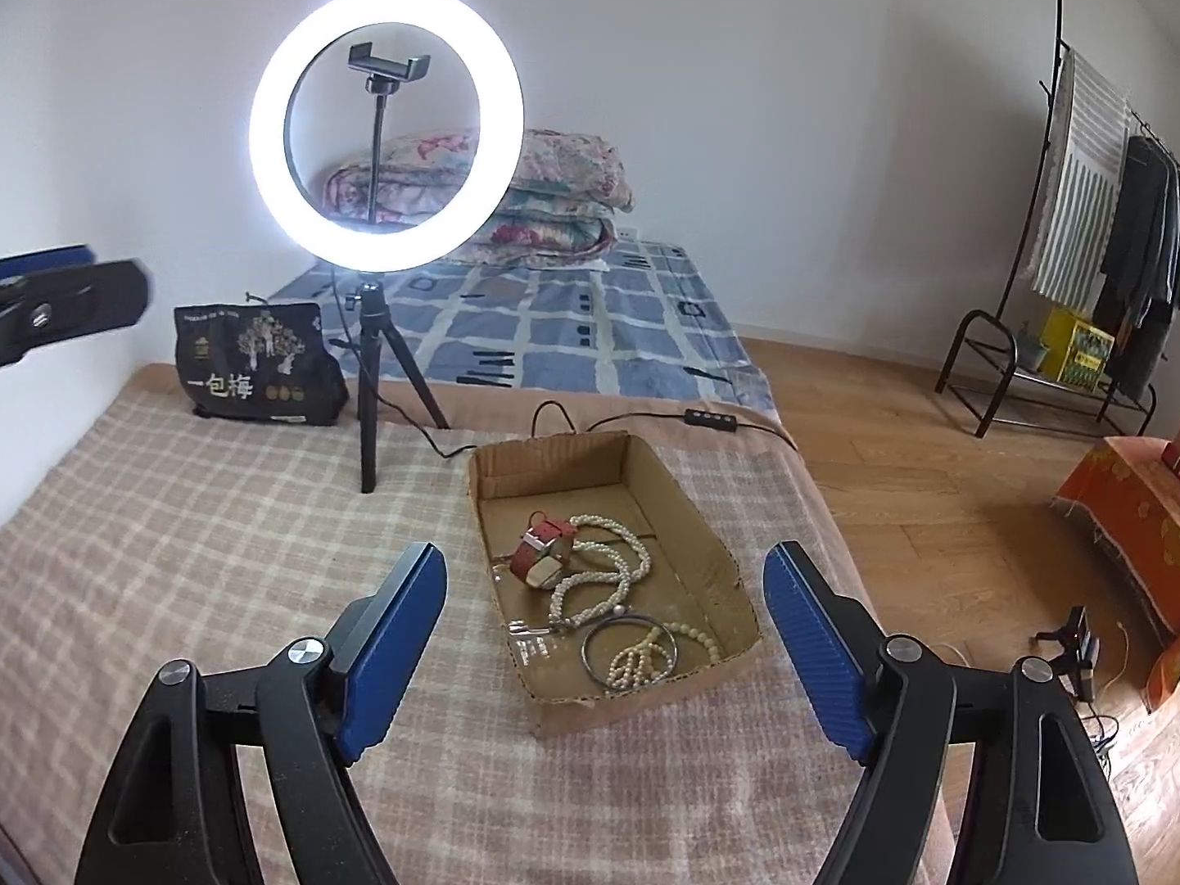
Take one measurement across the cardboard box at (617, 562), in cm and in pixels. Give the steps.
Actual span ~ 18.4 cm
Endpoints: (494, 600), (713, 533)
Span in pixels = sqrt((713 - 494)**2 + (600 - 533)**2) = 229 px
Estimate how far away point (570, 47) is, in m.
1.26
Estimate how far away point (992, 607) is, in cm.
78.3
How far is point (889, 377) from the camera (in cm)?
170.1
